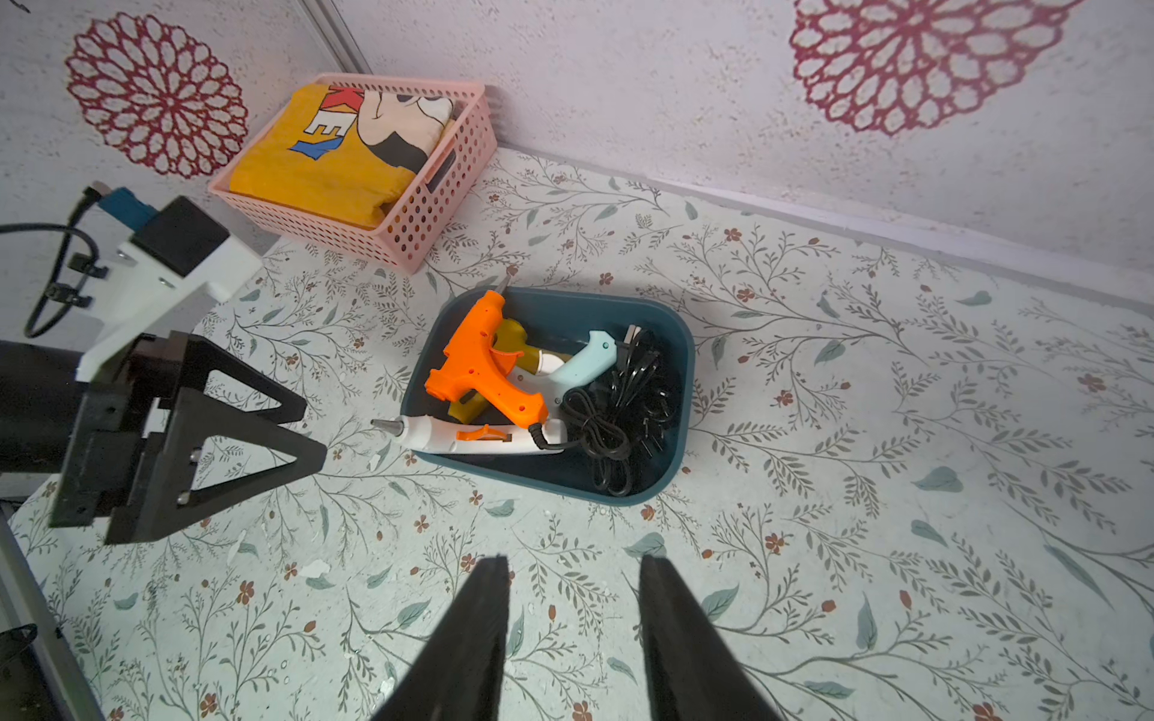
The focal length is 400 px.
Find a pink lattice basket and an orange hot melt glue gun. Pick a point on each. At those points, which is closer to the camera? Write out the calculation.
Pink lattice basket: at (398, 244), depth: about 48.7 cm
Orange hot melt glue gun: at (478, 366), depth: about 33.6 cm
Depths: 33.6 < 48.7
Answer: orange hot melt glue gun
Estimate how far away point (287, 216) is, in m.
0.53
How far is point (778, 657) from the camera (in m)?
0.28
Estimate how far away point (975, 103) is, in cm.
32.4
